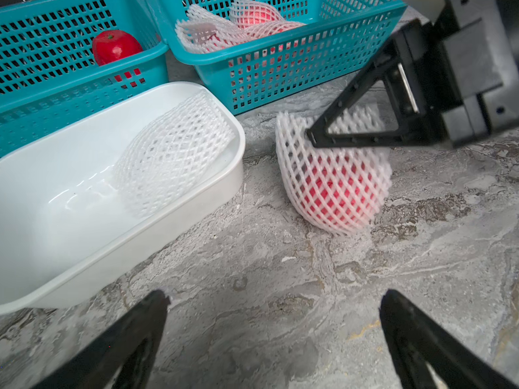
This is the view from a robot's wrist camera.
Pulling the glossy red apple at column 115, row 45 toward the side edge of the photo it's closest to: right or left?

left

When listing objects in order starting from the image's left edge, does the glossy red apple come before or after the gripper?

before

